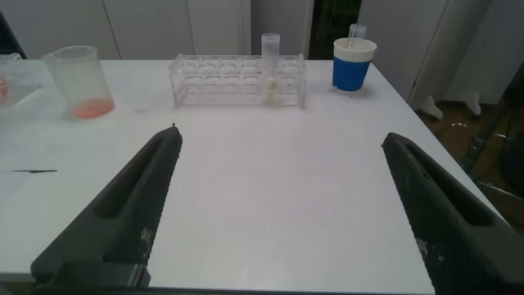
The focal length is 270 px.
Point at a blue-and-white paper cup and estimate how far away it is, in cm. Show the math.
Location: (352, 60)
Edge pixels: (352, 90), (355, 39)
Size in pixels = sqrt((355 - 352)^2 + (90 - 39)^2) = 51 px
Real size ≈ 9.6 cm
Distance from the camera = focal length * real size / size in pixels = 270 * 9.6 / 51 = 50.8 cm
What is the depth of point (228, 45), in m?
1.141
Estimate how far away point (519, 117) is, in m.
1.611
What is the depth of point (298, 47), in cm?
120.6
